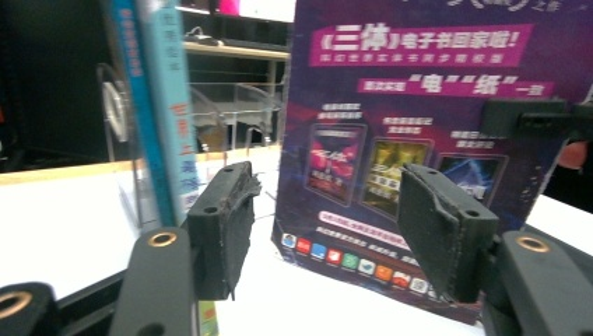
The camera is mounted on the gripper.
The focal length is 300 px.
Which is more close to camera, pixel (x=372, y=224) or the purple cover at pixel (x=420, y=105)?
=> the purple cover at pixel (x=420, y=105)
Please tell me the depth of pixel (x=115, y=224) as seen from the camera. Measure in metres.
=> 0.306 m
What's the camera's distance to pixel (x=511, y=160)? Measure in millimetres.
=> 199 mm
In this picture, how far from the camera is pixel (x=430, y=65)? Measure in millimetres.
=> 196 mm
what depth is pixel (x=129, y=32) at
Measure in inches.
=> 5.5 in
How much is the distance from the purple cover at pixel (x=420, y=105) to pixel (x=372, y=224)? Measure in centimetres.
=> 10.0 cm
